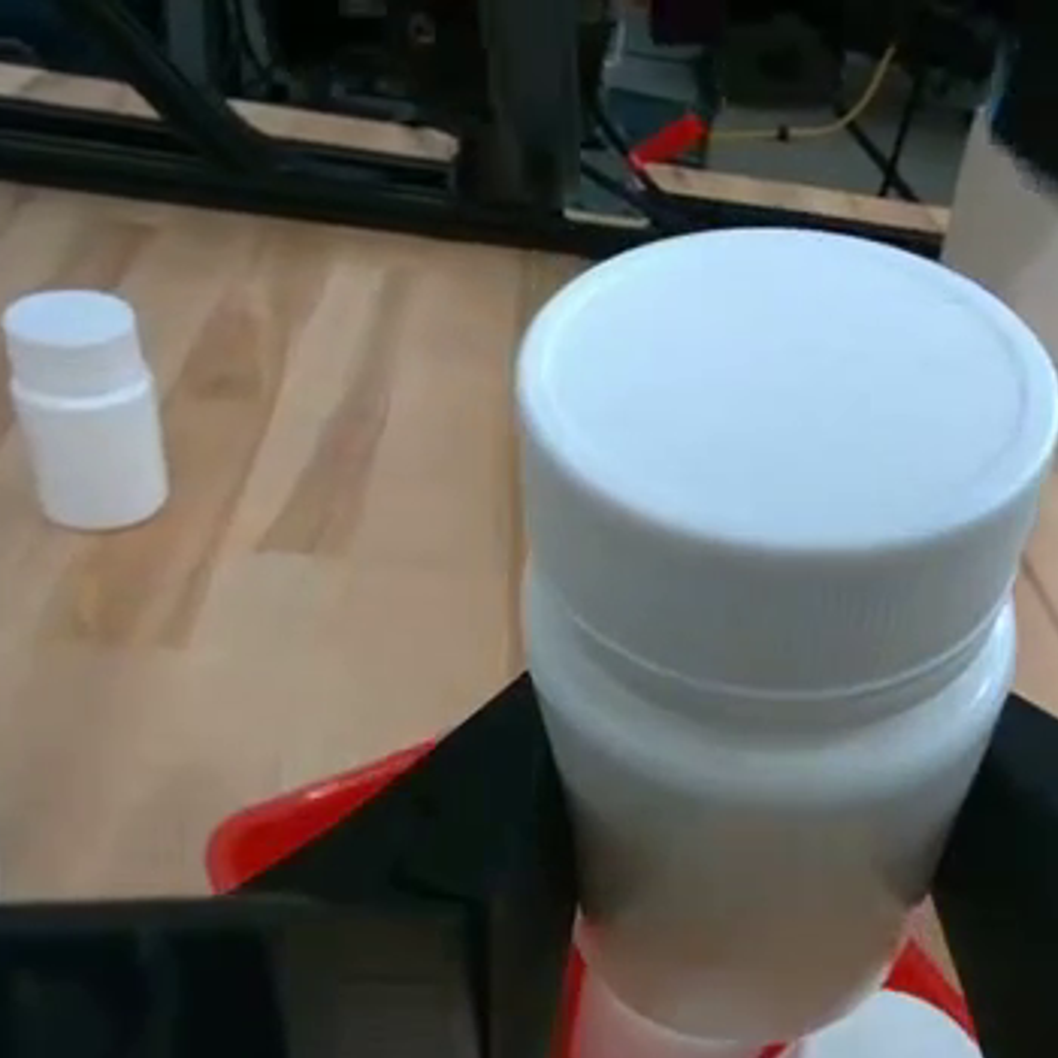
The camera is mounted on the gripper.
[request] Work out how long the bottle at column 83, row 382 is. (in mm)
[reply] 77 millimeters or so.
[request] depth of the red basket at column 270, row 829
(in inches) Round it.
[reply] I'd say 8 inches.
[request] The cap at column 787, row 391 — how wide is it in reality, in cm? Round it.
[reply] About 3 centimeters across.
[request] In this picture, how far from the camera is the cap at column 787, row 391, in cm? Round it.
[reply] Somewhere near 6 centimeters.
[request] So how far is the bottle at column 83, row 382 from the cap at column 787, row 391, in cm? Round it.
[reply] I'd say 30 centimeters.
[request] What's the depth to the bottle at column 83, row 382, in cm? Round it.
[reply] Roughly 30 centimeters from the viewpoint.
